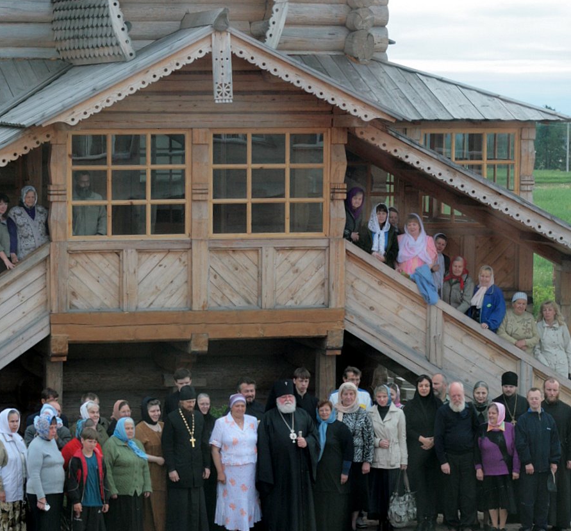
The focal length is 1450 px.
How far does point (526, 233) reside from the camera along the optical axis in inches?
716

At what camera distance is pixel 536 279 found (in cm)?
3925

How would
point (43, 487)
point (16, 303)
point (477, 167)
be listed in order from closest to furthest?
point (43, 487) → point (16, 303) → point (477, 167)

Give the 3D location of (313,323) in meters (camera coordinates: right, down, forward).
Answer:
(0.32, 0.67, 16.76)

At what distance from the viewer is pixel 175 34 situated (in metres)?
16.9

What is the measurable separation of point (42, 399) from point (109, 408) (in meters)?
4.15

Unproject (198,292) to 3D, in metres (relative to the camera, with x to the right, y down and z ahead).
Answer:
(-0.98, 0.31, 16.38)

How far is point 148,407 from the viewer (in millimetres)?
14212

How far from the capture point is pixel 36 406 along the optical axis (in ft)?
60.3

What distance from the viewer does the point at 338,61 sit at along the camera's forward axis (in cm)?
1914

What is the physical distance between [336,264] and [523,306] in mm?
2309

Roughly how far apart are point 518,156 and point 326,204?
3380mm

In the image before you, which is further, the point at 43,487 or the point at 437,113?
the point at 437,113

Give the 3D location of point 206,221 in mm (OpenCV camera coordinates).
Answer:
(-888, -495, 16367)

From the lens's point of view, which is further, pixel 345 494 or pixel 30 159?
pixel 30 159

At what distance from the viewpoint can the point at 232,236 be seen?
649 inches

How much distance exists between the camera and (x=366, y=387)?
19.5 meters

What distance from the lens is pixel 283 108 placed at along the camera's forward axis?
16558mm

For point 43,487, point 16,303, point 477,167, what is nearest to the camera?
point 43,487

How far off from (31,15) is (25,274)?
12.8ft

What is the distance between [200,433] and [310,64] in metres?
6.43

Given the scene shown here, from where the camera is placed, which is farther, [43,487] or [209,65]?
[209,65]

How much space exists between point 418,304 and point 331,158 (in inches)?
78.1
